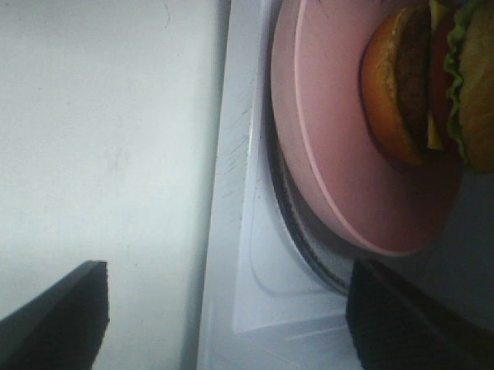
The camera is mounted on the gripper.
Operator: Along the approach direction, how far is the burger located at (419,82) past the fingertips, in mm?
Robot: 149
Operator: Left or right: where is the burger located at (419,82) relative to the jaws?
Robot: right
